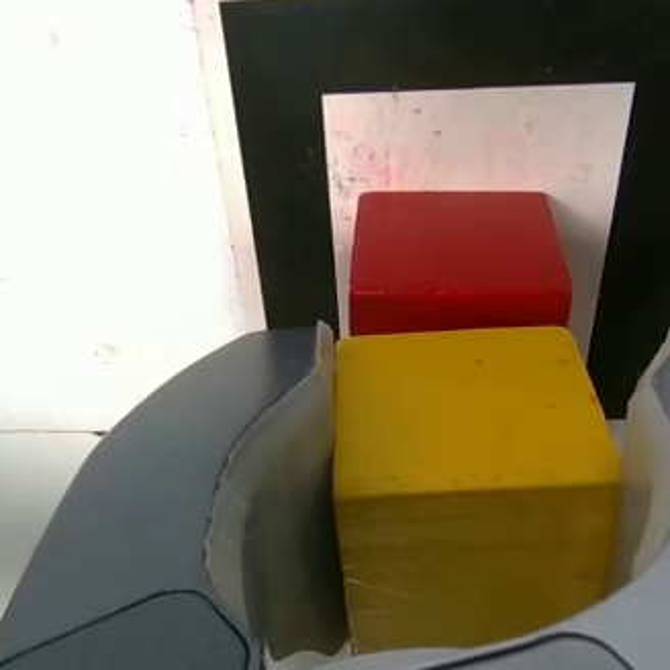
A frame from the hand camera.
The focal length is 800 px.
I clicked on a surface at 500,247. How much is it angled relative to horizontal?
90°.

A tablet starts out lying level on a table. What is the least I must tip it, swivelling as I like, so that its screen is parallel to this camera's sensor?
36°.

